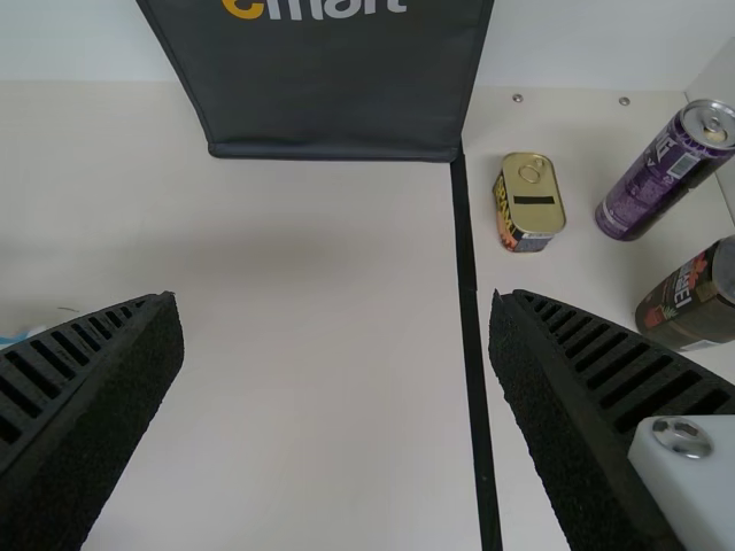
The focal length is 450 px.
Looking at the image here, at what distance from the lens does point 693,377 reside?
76mm

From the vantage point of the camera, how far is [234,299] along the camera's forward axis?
0.46 meters

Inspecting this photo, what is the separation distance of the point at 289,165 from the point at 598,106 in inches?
16.07

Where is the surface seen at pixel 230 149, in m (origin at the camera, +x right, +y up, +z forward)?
(-0.162, 0.147, 0.529)

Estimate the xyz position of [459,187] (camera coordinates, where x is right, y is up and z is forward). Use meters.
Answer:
(0.107, 0.102, 0.526)

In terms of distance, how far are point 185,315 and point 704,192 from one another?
23.86 inches

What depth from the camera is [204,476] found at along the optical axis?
15.47 inches

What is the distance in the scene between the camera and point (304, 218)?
19.88 inches

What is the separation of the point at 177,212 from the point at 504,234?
0.36 meters

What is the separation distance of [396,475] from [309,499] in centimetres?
7.8

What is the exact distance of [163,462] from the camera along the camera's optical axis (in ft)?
1.30

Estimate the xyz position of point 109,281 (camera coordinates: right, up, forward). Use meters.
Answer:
(-0.271, -0.007, 0.469)

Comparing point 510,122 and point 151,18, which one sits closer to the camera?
point 151,18

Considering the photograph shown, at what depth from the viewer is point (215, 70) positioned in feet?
1.40

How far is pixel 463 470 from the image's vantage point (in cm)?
39.9

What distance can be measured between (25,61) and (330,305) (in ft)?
1.65

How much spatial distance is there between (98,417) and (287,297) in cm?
38.9

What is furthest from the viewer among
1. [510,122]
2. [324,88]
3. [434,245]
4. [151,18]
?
[510,122]

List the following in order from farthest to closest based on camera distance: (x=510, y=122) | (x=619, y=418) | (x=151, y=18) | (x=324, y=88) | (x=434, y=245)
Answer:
(x=510, y=122), (x=434, y=245), (x=324, y=88), (x=151, y=18), (x=619, y=418)

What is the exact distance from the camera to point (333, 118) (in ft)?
1.60

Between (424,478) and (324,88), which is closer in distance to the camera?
(424,478)

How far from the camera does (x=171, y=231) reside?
0.50m

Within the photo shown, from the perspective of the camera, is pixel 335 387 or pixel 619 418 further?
pixel 335 387
